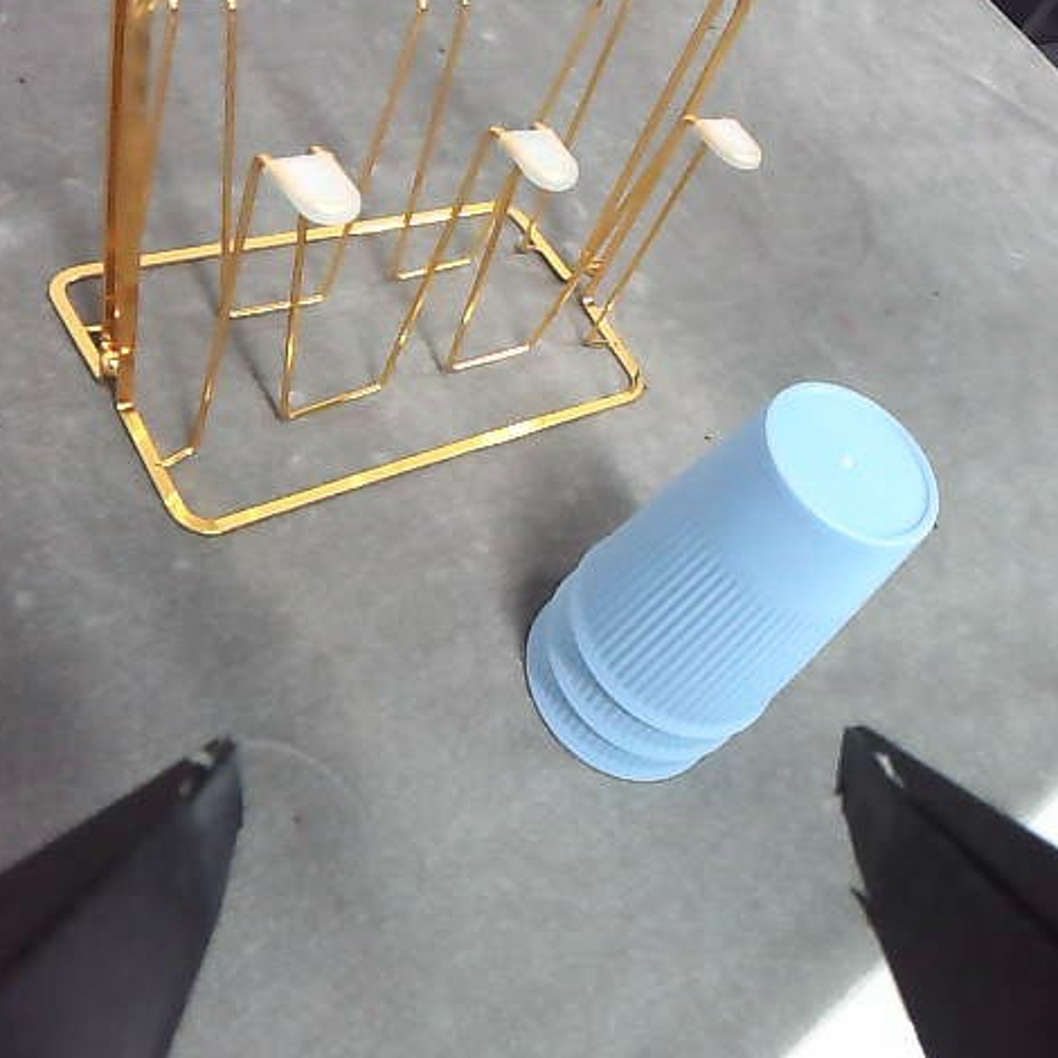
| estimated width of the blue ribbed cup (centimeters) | 6.7 |
